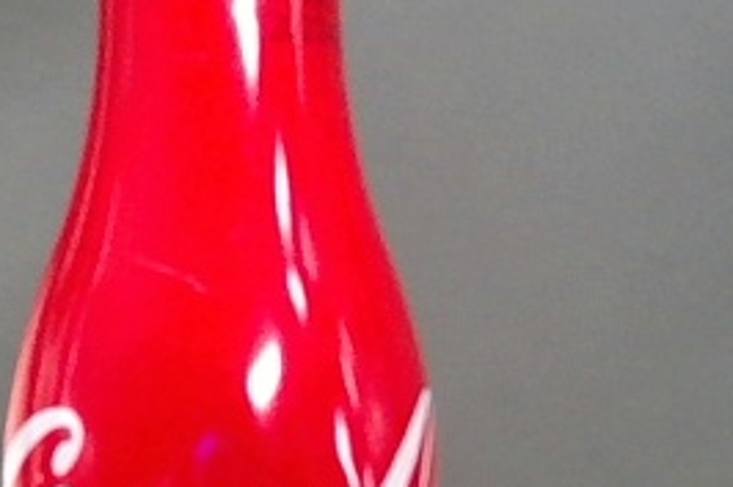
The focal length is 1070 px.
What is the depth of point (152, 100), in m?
0.107
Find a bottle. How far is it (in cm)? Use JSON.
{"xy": [216, 474], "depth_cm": 10.1}
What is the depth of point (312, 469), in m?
0.103
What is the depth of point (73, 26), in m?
0.451
